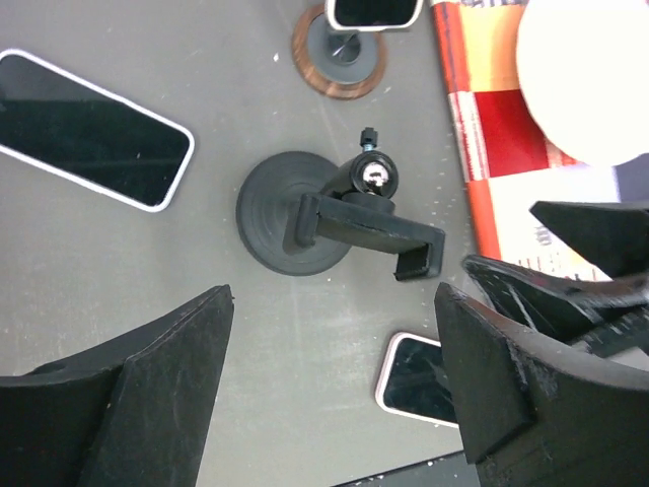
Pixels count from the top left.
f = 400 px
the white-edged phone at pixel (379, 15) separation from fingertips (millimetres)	254
